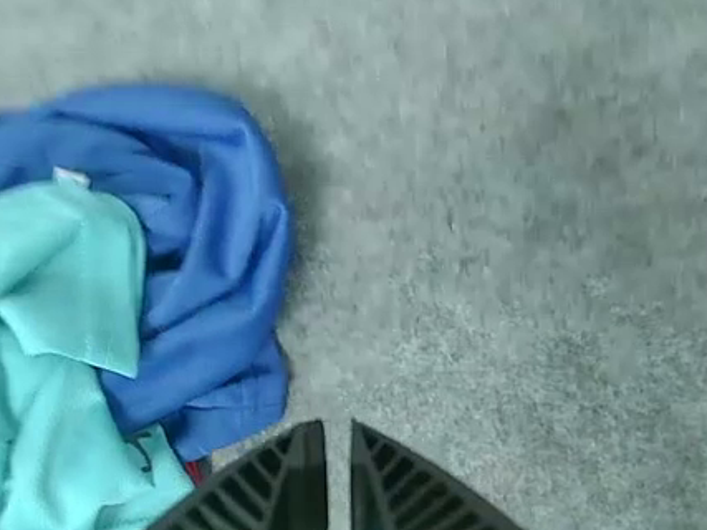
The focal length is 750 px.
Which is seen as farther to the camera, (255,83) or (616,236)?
(255,83)

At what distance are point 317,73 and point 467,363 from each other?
13.2 cm

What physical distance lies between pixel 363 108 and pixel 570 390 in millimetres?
138

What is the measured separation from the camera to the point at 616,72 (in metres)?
0.294

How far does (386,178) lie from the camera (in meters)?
0.301

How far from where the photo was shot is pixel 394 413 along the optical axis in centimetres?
28.7

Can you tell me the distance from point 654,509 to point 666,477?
0.041 ft

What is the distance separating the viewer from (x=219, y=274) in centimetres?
26.6

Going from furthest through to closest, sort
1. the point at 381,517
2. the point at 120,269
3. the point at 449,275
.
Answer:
the point at 449,275 > the point at 120,269 > the point at 381,517

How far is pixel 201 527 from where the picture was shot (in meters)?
0.101

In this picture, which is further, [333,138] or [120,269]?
[333,138]

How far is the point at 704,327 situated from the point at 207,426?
190 mm

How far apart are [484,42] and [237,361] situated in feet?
0.519

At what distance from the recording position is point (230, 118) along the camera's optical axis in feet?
0.923

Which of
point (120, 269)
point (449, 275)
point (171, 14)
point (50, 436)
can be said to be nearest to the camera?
point (50, 436)

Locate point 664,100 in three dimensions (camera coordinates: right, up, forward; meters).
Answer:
(0.119, 0.063, 0.290)

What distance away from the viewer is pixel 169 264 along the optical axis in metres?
0.278

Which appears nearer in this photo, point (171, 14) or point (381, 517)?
point (381, 517)

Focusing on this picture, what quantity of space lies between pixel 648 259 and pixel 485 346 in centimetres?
6.9

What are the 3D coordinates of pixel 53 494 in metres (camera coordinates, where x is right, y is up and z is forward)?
(-0.095, -0.073, 0.236)

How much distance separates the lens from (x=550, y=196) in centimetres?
29.1

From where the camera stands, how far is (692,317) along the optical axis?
10.91 inches

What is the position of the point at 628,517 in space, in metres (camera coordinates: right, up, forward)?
(0.102, -0.093, 0.270)
